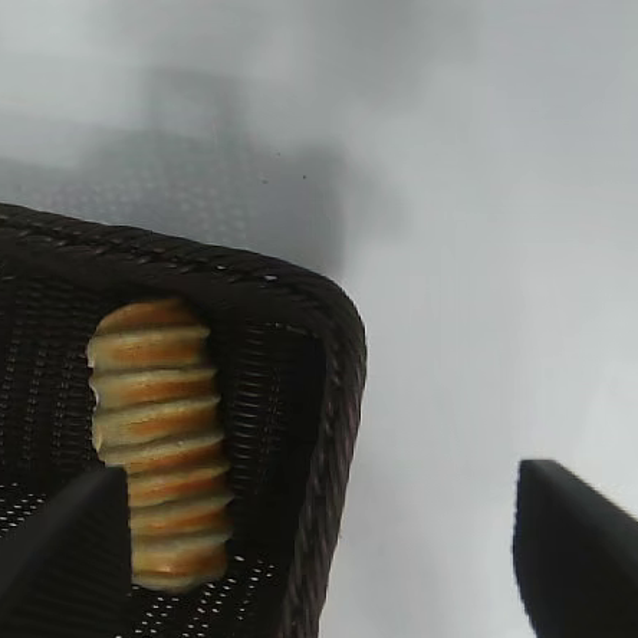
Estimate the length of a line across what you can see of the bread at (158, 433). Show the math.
Physical span ≈ 13.4 cm
Endpoints: (139, 303), (181, 591)
Apparent span = sqrt((181 - 139)^2 + (591 - 303)^2) = 291 px
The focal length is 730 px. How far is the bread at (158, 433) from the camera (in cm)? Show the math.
Depth = focal length * physical span / apparent span = 730 * 13.4 / 291 = 33.6 cm
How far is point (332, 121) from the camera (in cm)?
39.9
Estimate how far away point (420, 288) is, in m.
0.396
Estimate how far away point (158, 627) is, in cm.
32.3
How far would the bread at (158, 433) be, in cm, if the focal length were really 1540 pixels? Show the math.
Depth = focal length * physical span / apparent span = 1540 * 13.4 / 291 = 70.9 cm
